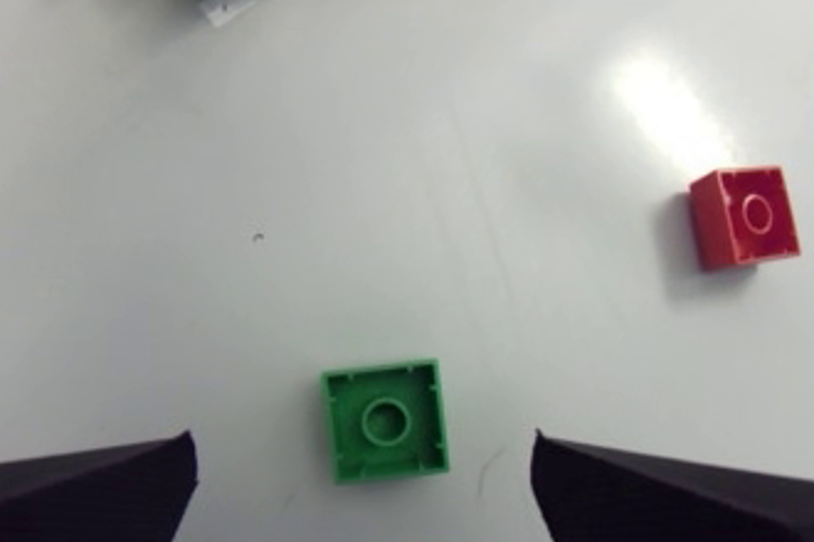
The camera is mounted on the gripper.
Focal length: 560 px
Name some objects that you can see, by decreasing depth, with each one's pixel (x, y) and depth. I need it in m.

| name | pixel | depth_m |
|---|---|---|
| green toy brick | [383, 422] | 0.154 |
| red toy brick | [741, 218] | 0.151 |

